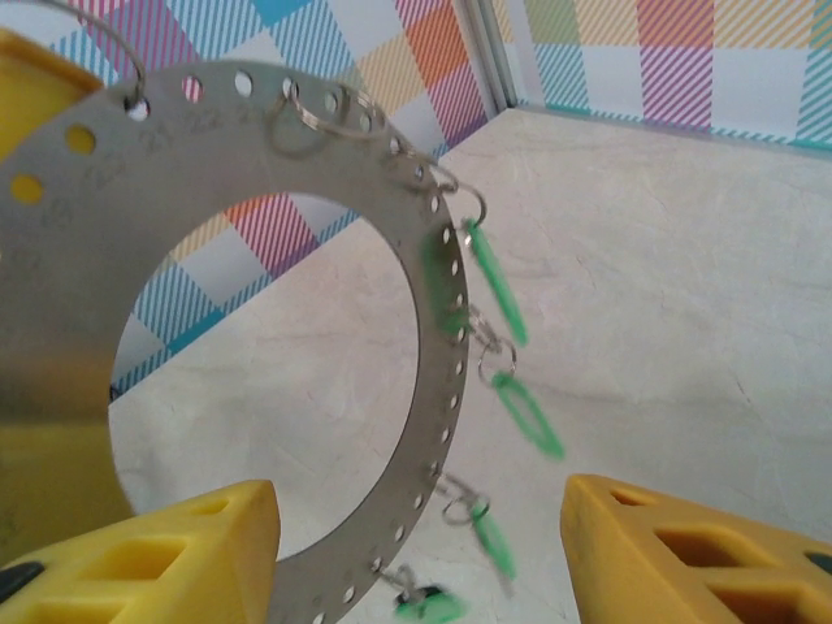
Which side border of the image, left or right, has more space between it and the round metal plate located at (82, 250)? right
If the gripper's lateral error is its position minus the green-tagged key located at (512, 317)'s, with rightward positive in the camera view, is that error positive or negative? negative
